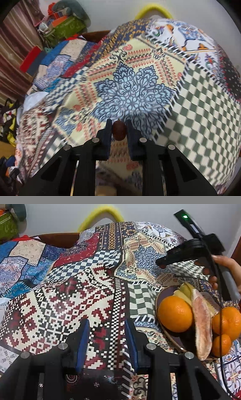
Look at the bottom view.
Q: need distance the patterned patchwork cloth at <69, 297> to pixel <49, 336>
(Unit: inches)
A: approx. 2.8 in
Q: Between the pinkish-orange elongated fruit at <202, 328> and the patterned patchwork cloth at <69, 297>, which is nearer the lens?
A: the pinkish-orange elongated fruit
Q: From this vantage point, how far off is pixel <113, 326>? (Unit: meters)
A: approx. 0.181 m
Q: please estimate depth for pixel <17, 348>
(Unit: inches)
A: approx. 5.4 in
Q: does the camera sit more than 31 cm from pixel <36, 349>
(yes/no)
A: no
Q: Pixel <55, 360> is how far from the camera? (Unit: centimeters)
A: approx. 6.3 cm
